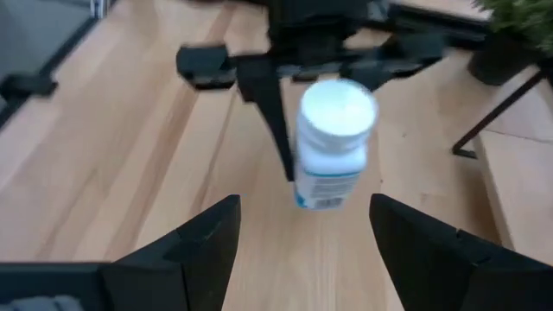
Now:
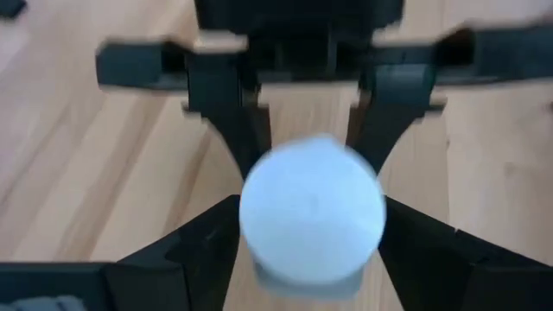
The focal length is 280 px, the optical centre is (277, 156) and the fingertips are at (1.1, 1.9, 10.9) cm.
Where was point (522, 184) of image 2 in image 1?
[432, 207]
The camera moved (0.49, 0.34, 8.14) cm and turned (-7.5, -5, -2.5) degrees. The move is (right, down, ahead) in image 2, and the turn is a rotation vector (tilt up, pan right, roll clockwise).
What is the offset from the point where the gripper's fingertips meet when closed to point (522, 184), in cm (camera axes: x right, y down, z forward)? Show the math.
Same point in image 1: (432, 207)
Lens distortion: small
Without the rotation = (432, 207) rotated by (7.5, 5, 2.5) degrees = (461, 179)
Disparity in x = 461 - 522 = -61 px
Pixels from centre = 461 - 277 = 184 px
Depth = (focal length × move right - pixels from centre × move ahead) / disparity = (280 × 0.49 - 184 × 8.14) / (-61) = (137.2 - 1497.76) / (-61) = -1360.56 / (-61) = 22.3 cm
Right of the camera ≈ 19.7 cm
Down from the camera ≈ 2.3 cm
Offset = (right, down, depth) - fingertips = (19.7, 2.3, 22.3) - (1.1, 1.9, 10.9) = (18.6, 0.4, 11.4) cm
Between the fingers? no
